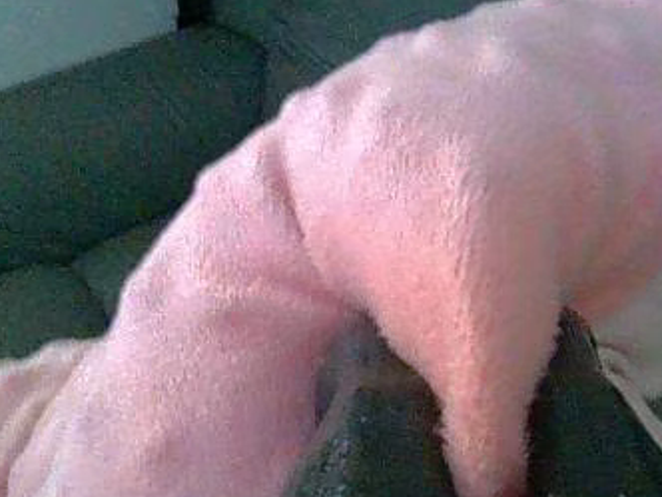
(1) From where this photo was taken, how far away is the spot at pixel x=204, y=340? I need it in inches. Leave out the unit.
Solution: 3.9
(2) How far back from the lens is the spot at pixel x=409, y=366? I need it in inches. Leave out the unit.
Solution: 3.1
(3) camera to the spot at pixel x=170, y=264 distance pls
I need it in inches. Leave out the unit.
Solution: 4.3
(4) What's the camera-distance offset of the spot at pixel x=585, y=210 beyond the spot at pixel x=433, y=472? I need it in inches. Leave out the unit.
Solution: 1.1
